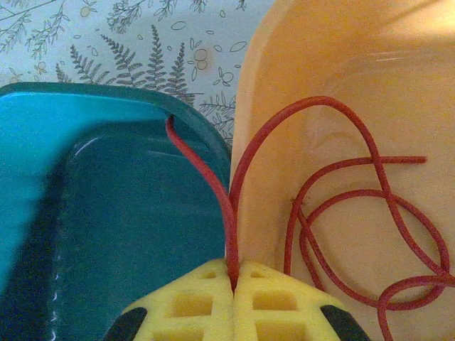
Hit the teal tray at (85,213) from its left side, as seen in the image: would it move toward the picture's middle? -> Yes.
The teal tray at (85,213) never gets reached by a sideways scan starting at the image centre if the scan goes which way, right or left? -> Right.
